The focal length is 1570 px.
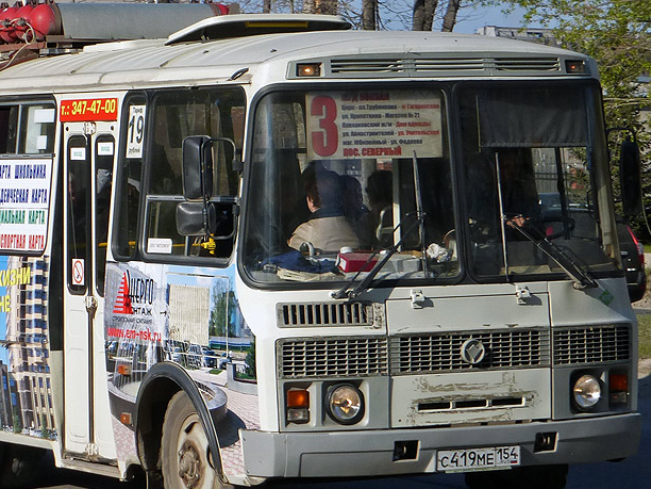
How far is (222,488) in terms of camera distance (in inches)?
306

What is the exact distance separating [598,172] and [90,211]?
2794mm

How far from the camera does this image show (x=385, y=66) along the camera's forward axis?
7655 millimetres

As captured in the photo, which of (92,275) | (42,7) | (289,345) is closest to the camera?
(289,345)

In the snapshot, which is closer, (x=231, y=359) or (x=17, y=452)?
(x=231, y=359)

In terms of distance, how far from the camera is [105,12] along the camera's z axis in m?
10.6

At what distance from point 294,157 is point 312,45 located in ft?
1.93

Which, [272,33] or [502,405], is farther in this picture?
[272,33]

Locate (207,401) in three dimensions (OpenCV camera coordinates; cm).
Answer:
(-57, 76, 766)

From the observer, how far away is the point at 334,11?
1936 centimetres

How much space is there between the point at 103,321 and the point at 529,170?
2488 mm

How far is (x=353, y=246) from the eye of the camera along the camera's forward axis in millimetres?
7500

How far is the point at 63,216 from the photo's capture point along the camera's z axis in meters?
8.95

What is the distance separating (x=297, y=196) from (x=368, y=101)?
586mm

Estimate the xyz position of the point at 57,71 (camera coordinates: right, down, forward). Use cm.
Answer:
(-159, -102, 925)

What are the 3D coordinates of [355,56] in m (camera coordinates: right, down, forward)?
(0.15, -0.91, 7.62)

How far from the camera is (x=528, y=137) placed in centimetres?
787

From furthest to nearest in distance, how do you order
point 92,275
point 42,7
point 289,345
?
point 42,7 > point 92,275 > point 289,345

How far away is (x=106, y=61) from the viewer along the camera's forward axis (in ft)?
29.9

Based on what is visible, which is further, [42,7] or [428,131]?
[42,7]

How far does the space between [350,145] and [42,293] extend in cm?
244

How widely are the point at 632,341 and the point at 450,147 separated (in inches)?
53.8

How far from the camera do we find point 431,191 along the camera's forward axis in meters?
7.61
